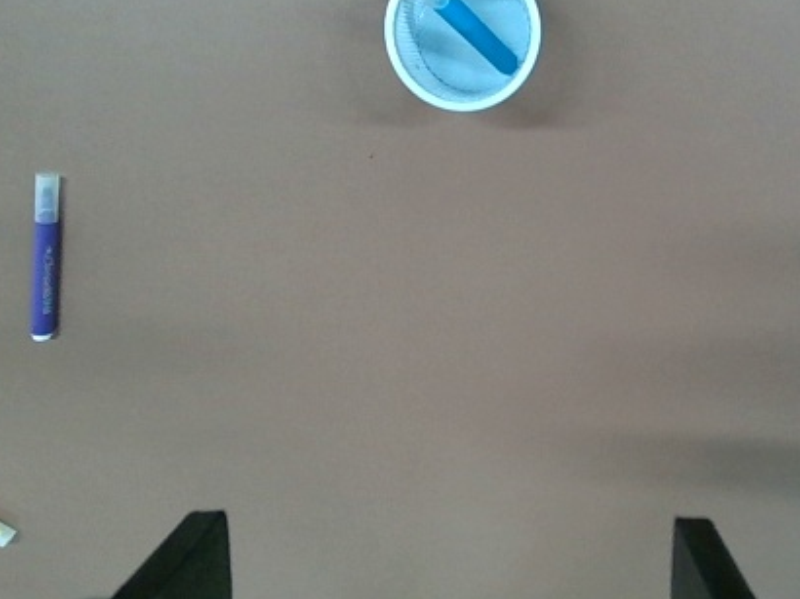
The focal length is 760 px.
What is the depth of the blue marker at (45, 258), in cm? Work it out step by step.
True size ~ 13.0 cm
Edge pixels: (43, 340), (49, 174)
Size in pixels = sqrt((49 - 43)**2 + (340 - 174)**2) = 166 px
Distance from the camera = focal length * true size / size in pixels = 760 * 13.0 / 166 = 59.5 cm
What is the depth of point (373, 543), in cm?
63.9
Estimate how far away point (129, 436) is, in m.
0.615
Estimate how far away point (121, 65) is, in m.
0.535
